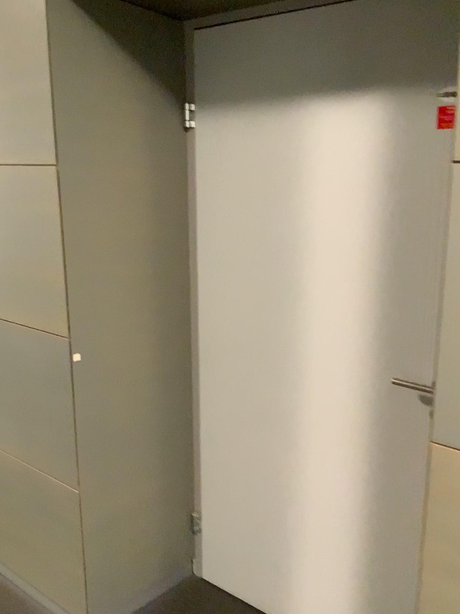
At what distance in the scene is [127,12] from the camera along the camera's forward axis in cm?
170

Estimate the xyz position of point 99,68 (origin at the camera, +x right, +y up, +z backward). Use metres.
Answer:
(-0.38, 0.69, -1.69)

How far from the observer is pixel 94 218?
1779 millimetres

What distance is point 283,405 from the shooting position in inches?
76.4

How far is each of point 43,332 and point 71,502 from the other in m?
0.57

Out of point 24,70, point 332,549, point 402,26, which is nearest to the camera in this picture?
point 402,26

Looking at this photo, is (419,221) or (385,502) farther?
(385,502)

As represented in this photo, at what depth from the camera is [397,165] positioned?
1543 millimetres

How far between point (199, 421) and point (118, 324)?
54 centimetres

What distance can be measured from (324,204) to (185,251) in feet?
1.84

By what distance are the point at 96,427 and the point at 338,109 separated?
1.22m

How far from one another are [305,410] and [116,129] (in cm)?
105

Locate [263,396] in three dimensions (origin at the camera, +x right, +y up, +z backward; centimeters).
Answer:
(11, -30, -199)

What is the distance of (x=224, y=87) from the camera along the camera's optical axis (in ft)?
6.05

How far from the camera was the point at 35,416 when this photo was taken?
78.8 inches

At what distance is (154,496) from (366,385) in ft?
3.01

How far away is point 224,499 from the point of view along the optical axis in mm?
2197

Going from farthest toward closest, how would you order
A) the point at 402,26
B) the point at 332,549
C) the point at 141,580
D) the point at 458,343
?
the point at 141,580 > the point at 332,549 > the point at 402,26 > the point at 458,343

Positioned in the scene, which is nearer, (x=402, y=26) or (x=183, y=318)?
(x=402, y=26)

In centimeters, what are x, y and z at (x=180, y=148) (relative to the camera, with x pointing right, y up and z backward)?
(-17, 53, -195)

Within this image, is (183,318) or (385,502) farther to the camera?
(183,318)

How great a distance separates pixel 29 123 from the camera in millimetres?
1700

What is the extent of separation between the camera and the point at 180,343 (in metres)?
2.11
